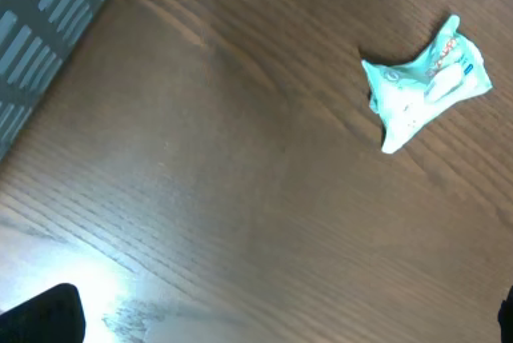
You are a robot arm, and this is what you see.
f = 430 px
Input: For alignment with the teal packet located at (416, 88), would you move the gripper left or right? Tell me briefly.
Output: Right, I think.
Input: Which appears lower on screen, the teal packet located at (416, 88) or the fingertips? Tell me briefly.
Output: The fingertips are lower in the image.
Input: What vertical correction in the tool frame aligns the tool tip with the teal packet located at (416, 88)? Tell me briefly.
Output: Go 3.5 cm down.
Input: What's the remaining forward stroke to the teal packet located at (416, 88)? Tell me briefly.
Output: 27.8 cm.
